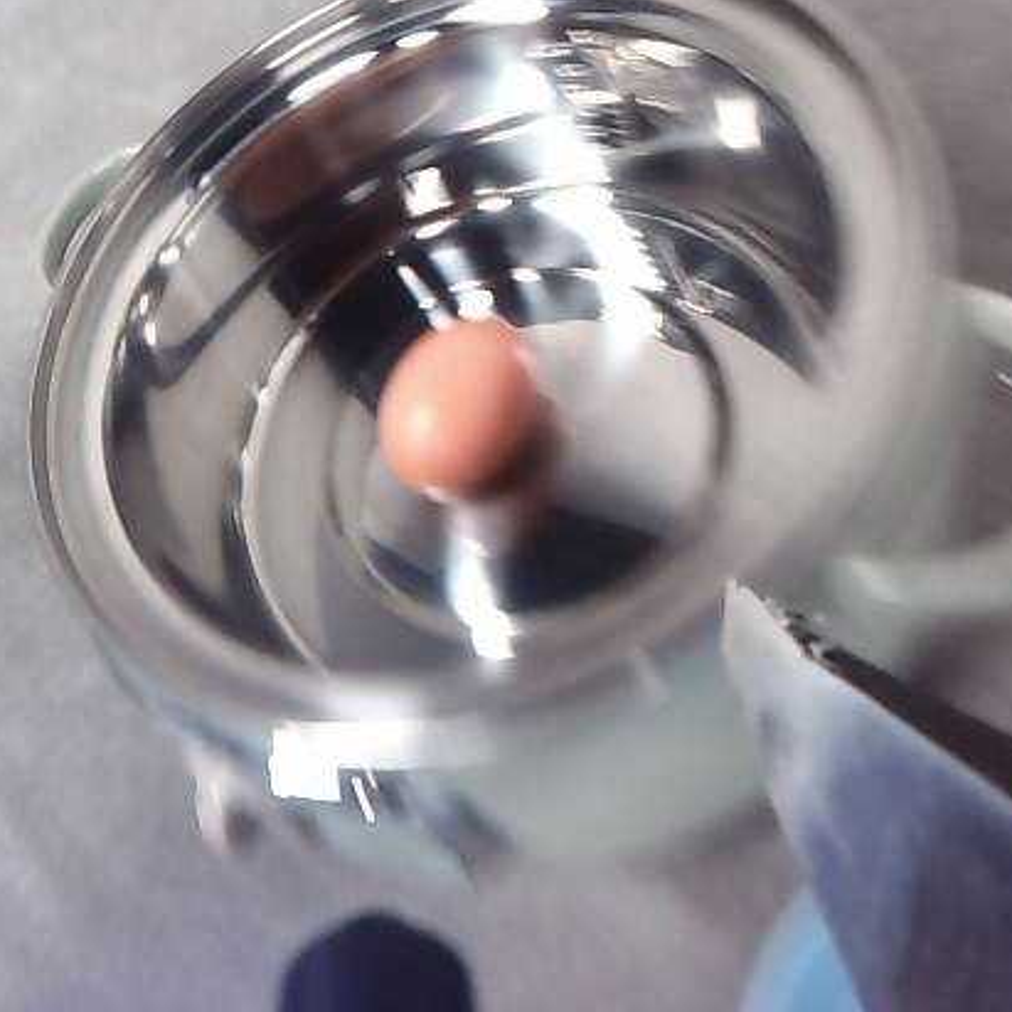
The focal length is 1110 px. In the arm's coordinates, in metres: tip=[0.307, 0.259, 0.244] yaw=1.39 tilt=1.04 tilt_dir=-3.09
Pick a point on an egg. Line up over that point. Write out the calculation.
Egg: pixel (454, 407)
Where the gripper would land: (639, 963)
Offset right in the image ≈ -0.021 m
Offset up in the image ≈ 0.129 m
Image right, in the arm's axes = (cos(yaw), sin(yaw)) = (cos(1.39), sin(1.39)) = (0.180, 0.984)
Image up, in the arm's axes = (-sin(yaw), cos(yaw)) = (-0.984, 0.180)
Move = offset right × image right + offset up × image up = -0.021 × (0.180, 0.984) + 0.129 × (-0.984, 0.180) = (-0.131, 0.003) m
New position = tip + move = (0.307, 0.259) + (-0.131, 0.003) = (0.176, 0.262) m
Distance to move = √((-0.131)² + 0.003²) = 0.131 m
Lined up before moving (within 0.02 m)? 0.131 ≥ 0.02, so no
